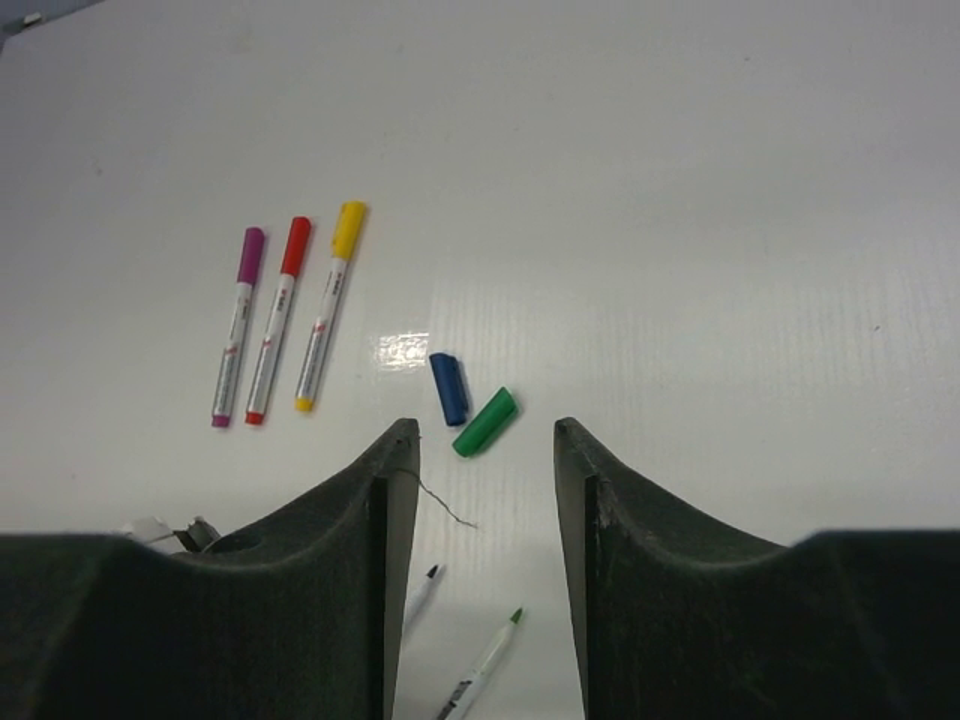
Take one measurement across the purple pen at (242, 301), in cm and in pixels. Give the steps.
True size ≈ 14.0 cm
Endpoints: (219, 426), (256, 228)
Size in pixels = sqrt((256 - 219)^2 + (426 - 228)^2) = 201 px
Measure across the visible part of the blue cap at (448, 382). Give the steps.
True size ≈ 4.1 cm
Endpoints: (441, 353), (459, 424)
Size in pixels = sqrt((459 - 441)^2 + (424 - 353)^2) = 73 px
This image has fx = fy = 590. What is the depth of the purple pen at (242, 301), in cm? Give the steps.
Depth = focal length * true size / size in pixels = 590 * 14.0 / 201 = 41.1 cm
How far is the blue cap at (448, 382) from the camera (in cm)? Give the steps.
Depth = focal length * true size / size in pixels = 590 * 4.1 / 73 = 33.1 cm
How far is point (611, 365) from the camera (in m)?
0.299
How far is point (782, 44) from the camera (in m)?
0.310
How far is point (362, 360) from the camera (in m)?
0.359
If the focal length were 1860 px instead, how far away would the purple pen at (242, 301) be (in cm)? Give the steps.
Depth = focal length * true size / size in pixels = 1860 * 14.0 / 201 = 129.6 cm
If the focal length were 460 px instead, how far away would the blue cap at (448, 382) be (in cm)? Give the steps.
Depth = focal length * true size / size in pixels = 460 * 4.1 / 73 = 25.8 cm
